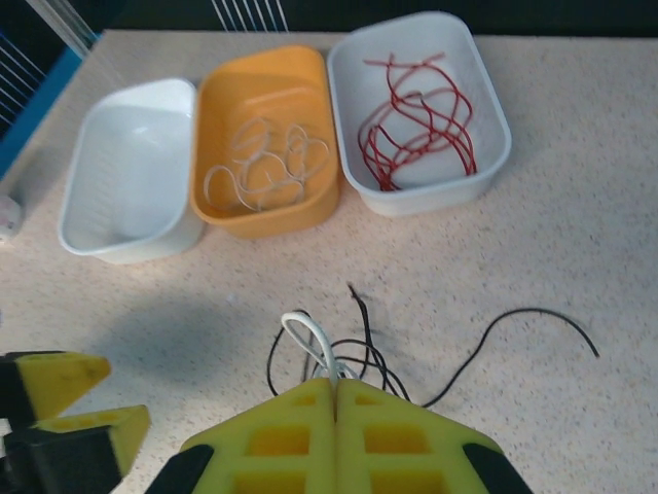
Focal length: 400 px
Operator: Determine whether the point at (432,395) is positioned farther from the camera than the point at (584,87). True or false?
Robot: false
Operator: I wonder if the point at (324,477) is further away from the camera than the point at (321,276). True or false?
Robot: false
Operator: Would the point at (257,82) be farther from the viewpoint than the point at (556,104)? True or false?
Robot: true
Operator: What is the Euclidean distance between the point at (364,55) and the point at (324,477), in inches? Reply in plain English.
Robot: Approximately 21 in.
